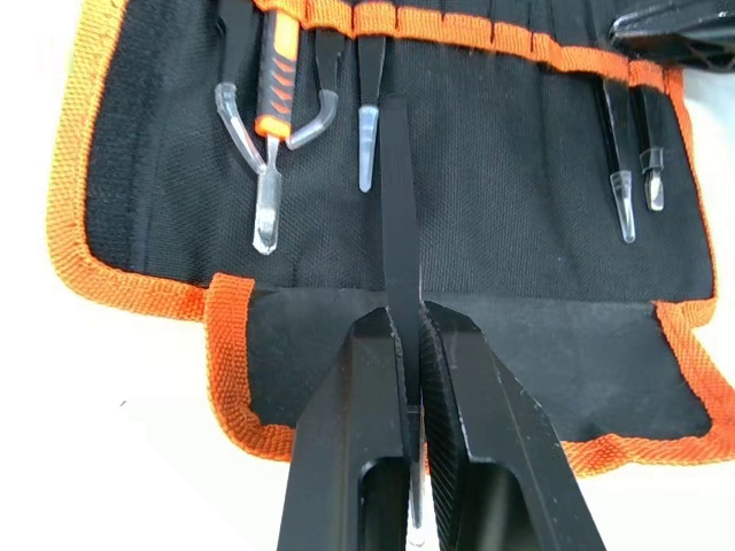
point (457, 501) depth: 6.1 cm
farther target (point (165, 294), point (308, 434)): point (165, 294)
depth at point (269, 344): 11.8 cm
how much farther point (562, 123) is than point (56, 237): 5.1 cm
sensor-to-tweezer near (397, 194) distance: 10.7 cm
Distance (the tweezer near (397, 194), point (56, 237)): 8.6 cm
